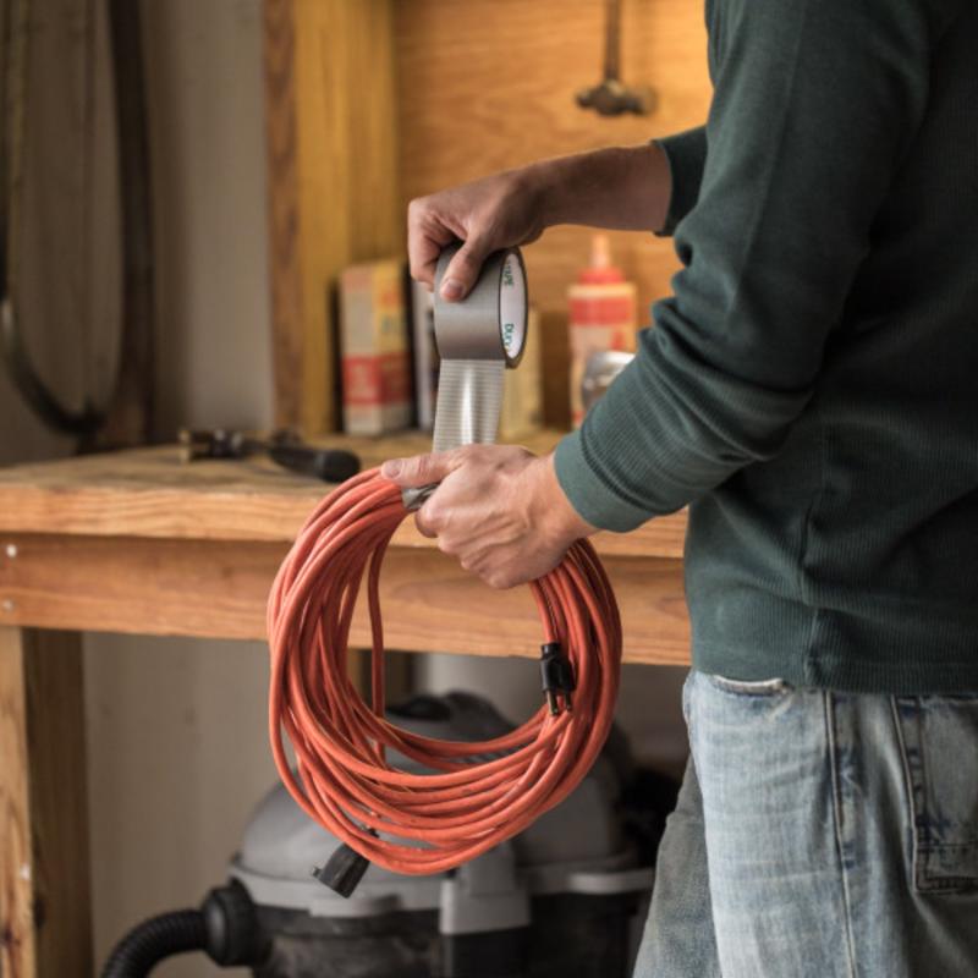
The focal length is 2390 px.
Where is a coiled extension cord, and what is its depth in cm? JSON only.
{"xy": [363, 730], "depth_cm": 192.0}
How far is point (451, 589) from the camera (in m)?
2.16
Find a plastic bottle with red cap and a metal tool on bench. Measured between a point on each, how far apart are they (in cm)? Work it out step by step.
Plastic bottle with red cap: at (599, 316), depth ≈ 264.7 cm
Metal tool on bench: at (273, 449), depth ≈ 235.9 cm
Difference across the image ≈ 36.8 cm
Depth difference = 264.7 - 235.9 = 28.8 cm
Straight-line distance = √(difference across the image² + depth difference²) = √(36.8² + 28.8²) = 46.7 cm
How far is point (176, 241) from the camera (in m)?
2.81
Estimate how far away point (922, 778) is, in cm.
156.7
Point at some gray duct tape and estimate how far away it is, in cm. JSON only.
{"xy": [477, 352], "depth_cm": 183.6}
